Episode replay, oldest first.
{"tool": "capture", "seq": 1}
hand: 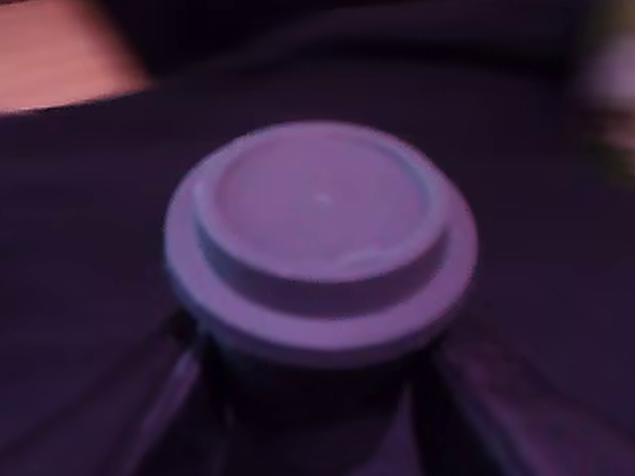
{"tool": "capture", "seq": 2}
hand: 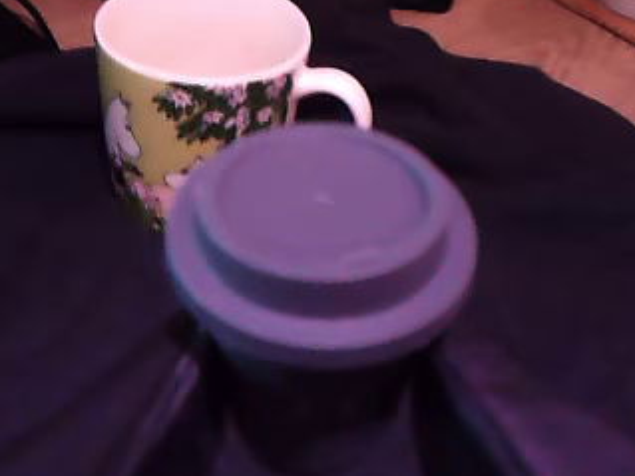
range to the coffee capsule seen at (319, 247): 3.7 inches.
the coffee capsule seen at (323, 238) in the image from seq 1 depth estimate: 3.7 inches.
